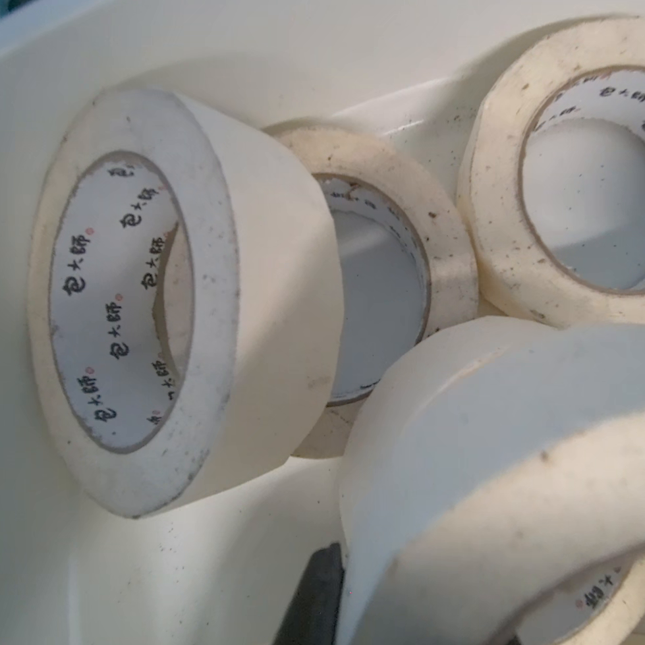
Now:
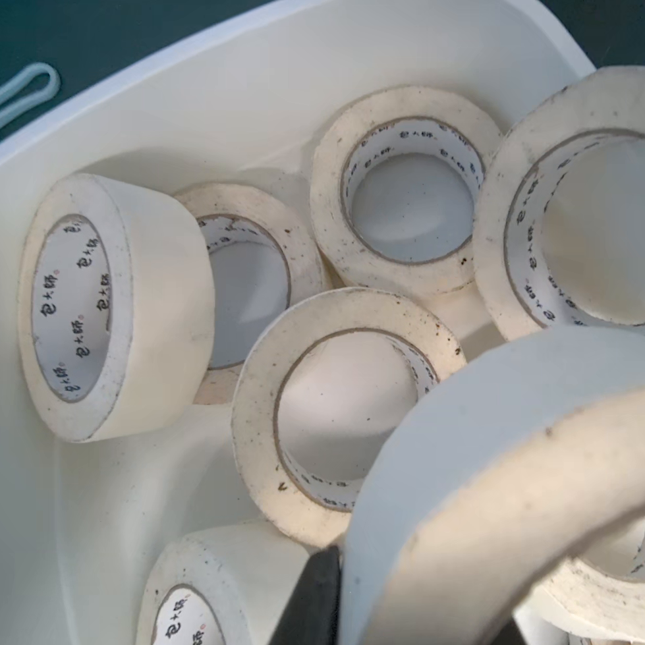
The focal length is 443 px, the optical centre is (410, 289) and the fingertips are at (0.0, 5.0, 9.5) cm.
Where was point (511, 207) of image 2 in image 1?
out of view
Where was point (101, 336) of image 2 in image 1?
[145, 328]
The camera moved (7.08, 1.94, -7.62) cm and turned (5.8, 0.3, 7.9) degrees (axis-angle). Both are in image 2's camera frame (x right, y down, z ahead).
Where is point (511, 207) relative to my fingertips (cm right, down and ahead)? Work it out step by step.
In image 1: out of view, so can't triangulate
Depth by eye ≈ 19.5 cm
Right of the camera ≈ 4.5 cm
Down from the camera ≈ -3.4 cm
From the fingertips = (right, down, depth) − fingertips = (4.5, -3.4, 19.5) − (0.0, 5.0, 9.5) = (4.5, -8.4, 10.0) cm
Would the fingertips close on that exact spot? no
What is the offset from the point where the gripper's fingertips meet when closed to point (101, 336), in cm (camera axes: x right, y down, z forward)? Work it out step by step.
In image 1: (145, 328)
Lens distortion: small
Without the rotation = (145, 328) rotated by (-5.8, -0.3, -7.9) degrees = (148, 411)
Parallax in y = 411 − 336 = 75 px
Pixels from centre = 411 − 289 = 122 px
Depth = (focal length × move down − pixels from centre × move ahead) / parallax = (443 × 1.94 − 122 × (-7.62)) / 75 = (859.42 − (-929.64)) / 75 = 1789.06 / 75 = 23.9 cm
Right of the camera = (x − centre x) × depth / focal length = (101 − 410) × 23.9 / 443 = -16.7 cm
Down from the camera = (y − centre y) × depth / focal length = (336 − 289) × 23.9 / 443 = 2.5 cm
From the fingertips = (right, down, depth) − fingertips = (-16.7, 2.5, 23.9) − (0.0, 5.0, 9.5) = (-16.7, -2.5, 14.4) cm
Would the fingertips close on that exact spot? no
